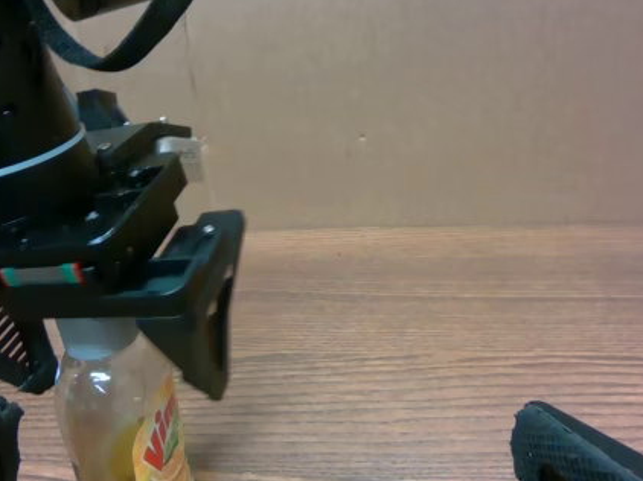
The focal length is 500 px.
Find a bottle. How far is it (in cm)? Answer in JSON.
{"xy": [118, 411], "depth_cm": 20.2}
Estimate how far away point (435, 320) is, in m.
0.44
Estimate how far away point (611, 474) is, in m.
0.07
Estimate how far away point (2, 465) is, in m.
0.09
